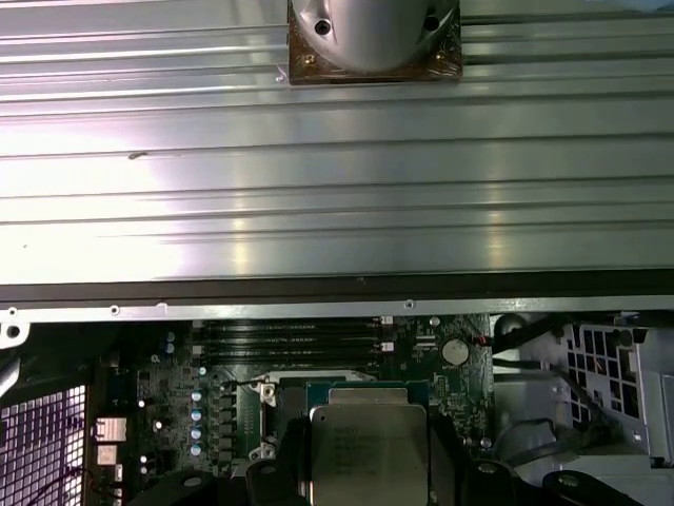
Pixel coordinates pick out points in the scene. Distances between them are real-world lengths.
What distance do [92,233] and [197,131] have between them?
0.450 ft

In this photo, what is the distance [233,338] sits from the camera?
1.108ft

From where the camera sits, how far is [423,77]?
37.6 centimetres

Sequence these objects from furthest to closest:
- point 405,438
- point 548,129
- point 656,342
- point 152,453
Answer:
point 548,129, point 152,453, point 656,342, point 405,438

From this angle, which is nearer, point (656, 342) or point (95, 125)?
point (656, 342)

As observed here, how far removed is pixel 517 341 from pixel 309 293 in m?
0.227

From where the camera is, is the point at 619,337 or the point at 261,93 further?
the point at 261,93

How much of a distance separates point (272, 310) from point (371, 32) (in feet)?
0.855

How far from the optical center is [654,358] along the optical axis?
0.250m

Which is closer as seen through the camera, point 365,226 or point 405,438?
point 405,438

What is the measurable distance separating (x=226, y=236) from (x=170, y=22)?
0.726 ft

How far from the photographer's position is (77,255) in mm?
385

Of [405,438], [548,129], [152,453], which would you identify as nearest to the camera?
[405,438]

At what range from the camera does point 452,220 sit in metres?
0.373

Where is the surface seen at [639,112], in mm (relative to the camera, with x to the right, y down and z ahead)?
(274, -132, 372)

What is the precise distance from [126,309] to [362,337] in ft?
0.615

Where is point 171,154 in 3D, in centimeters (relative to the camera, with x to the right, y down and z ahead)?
(-15.5, -9.9, 39.1)

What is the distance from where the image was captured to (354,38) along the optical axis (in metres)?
0.347

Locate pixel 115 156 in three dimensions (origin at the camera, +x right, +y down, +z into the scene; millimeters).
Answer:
(-209, -97, 393)

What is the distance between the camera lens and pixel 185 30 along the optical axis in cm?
40.3

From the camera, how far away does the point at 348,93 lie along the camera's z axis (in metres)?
0.388

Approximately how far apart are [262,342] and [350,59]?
255 millimetres

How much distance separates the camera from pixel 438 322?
33.4 cm
